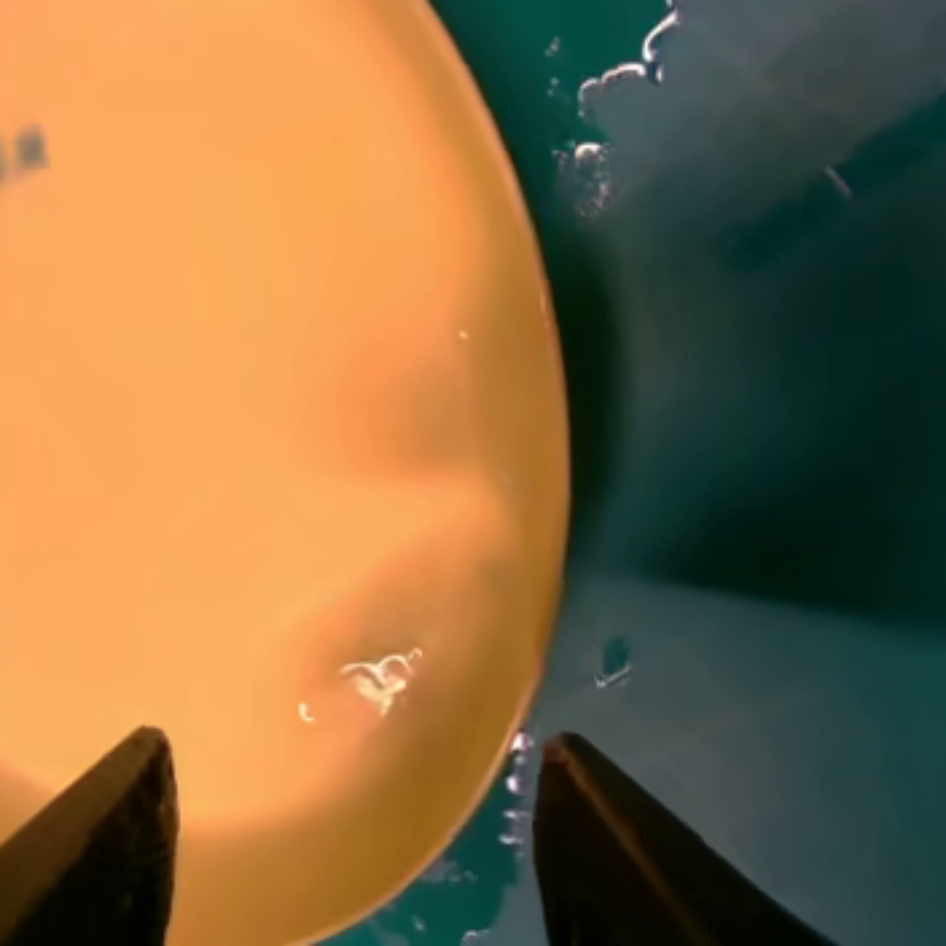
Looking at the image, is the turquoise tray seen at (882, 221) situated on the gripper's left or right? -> right
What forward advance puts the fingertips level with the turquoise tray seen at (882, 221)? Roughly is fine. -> ~3 cm
